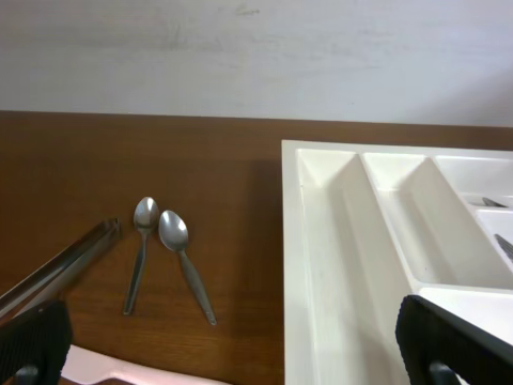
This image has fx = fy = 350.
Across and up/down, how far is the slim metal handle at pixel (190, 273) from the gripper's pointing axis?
left by 42 mm, down by 137 mm

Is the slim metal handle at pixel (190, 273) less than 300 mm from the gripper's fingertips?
yes

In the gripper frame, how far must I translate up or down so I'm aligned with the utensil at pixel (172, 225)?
down by 109 mm

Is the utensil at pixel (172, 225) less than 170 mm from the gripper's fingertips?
no

